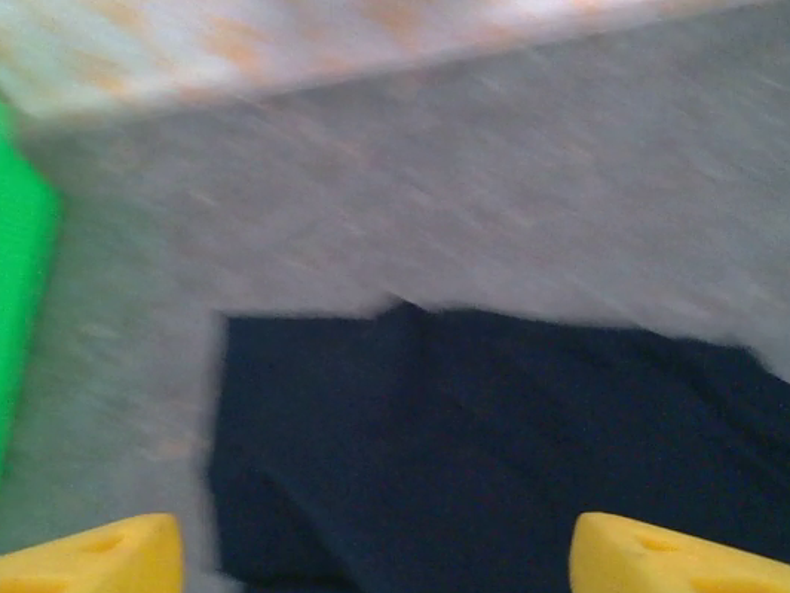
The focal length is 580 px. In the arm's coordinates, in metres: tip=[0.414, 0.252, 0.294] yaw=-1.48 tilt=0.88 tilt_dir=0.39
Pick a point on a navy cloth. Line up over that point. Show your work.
Navy cloth: pixel (410, 459)
Spot straight below the gripper: (537, 546)
Offset right in the image: about -0.072 m
Offset up in the image: about 0.052 m
Image right, in the arm's axes = (cos(yaw), sin(yaw)) = (cos(-1.48), sin(-1.48)) = (0.091, -0.996)
Image up, in the arm's axes = (-sin(yaw), cos(yaw)) = (0.996, 0.091)
Move = offset right * image right + offset up * image up = -0.072 * (0.091, -0.996) + 0.052 * (0.996, 0.091) = (0.045, 0.076) m
Goal = tip + move = (0.414, 0.252) + (0.045, 0.076) = (0.459, 0.328) m
Distance to move = sqrt(0.045^2 + 0.076^2) = 0.088 m
Lined up before moving (within 0.02 m)? 0.088 >= 0.02, so no
